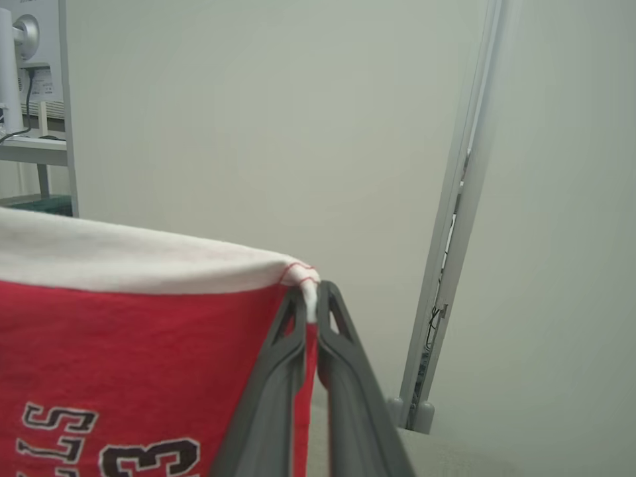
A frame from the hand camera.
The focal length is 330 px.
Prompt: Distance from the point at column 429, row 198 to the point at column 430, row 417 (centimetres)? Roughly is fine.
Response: I get 52 cm.

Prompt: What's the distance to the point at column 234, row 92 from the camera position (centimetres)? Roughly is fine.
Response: I'd say 76 cm.

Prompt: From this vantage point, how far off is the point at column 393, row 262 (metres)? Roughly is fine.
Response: Its depth is about 0.73 m.

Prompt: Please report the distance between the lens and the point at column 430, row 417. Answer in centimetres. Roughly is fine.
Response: Somewhere near 76 cm.

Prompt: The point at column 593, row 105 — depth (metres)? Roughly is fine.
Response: Its depth is about 0.60 m.

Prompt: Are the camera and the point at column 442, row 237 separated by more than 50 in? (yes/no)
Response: No.

